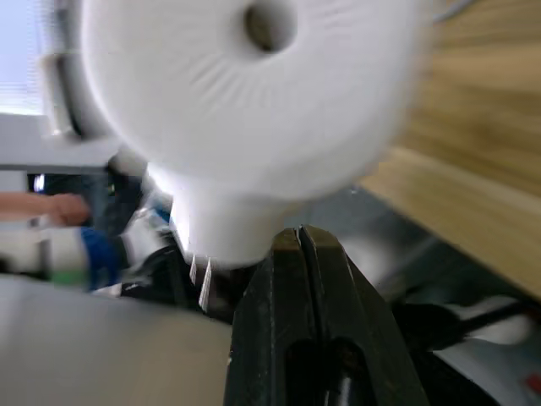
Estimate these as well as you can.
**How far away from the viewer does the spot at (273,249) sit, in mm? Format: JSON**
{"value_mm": 74}

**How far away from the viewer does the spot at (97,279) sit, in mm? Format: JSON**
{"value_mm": 332}

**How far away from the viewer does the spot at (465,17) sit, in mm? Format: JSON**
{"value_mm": 254}

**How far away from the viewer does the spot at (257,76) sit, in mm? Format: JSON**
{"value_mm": 62}

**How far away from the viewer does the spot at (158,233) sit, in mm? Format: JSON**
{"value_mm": 355}

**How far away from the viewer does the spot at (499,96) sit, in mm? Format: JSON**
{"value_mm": 232}

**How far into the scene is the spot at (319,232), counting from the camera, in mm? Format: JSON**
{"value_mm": 81}

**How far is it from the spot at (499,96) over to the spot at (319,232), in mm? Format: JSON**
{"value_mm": 230}

